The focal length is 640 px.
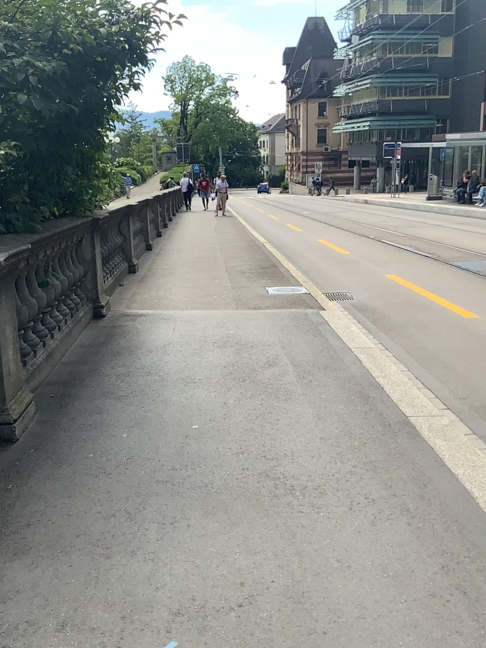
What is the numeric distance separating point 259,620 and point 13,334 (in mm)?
2139

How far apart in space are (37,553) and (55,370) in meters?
2.37

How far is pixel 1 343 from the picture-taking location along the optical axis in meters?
3.41

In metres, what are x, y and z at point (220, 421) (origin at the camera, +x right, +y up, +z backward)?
(-0.13, -0.58, -3.86)

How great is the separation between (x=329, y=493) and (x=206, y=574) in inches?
33.3

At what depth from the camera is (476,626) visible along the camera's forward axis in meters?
2.19

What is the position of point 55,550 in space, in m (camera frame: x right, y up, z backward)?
(-0.73, -0.88, -2.53)

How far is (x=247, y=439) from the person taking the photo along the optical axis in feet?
11.9

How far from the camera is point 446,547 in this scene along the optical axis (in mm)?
2650

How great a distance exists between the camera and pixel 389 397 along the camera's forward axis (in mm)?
4377

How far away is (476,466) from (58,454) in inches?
85.2

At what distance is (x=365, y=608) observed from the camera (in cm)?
227

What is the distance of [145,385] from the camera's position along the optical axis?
4439 millimetres

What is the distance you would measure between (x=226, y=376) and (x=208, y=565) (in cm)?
223

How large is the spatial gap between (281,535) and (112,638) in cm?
85

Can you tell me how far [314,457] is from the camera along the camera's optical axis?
3.43 m

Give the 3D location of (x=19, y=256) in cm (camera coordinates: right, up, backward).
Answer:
(-125, 38, -355)

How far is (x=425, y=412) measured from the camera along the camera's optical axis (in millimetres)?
4155
